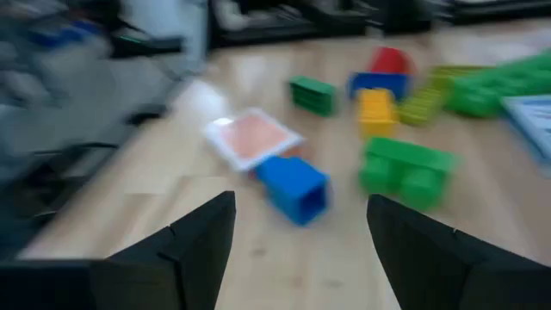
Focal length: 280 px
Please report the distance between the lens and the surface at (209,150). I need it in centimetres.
About 30.1 cm
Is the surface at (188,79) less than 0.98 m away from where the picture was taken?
Yes
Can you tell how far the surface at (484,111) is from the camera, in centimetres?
About 26.3 cm
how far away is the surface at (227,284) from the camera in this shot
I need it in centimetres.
About 18.0 cm
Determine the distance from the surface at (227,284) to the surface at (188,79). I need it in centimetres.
About 37.7 cm
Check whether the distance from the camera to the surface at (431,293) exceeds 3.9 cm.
Yes
